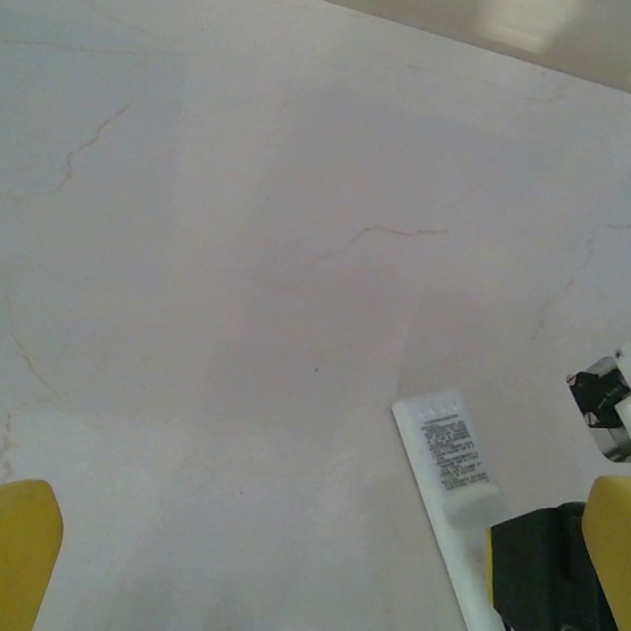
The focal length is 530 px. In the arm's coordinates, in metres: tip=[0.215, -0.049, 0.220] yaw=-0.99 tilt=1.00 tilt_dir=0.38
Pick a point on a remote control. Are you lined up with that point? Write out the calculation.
Remote control: pixel (452, 458)
Spot straight below the gripper: (204, 575)
Error right in the picture ≈ 0.138 m
Error up in the picture ≈ 0.063 m
Picture right, in the arm's axes = (cos(yaw), sin(yaw)) = (cos(-0.99), sin(-0.99)) = (0.549, -0.836)
Picture up, in the arm's axes = (-sin(yaw), cos(yaw)) = (0.836, 0.549)
Move = error right × picture right + error up × picture up = 0.138 × (0.549, -0.836) + 0.063 × (0.836, 0.549) = (0.128, -0.081) m
Target = tip + move = (0.215, -0.049) + (0.128, -0.081) = (0.343, -0.130) m
Distance to move = √(0.128² + (-0.081)²) = 0.151 m
Lined up (within 0.02 m)? 0.151 ≥ 0.02, so no
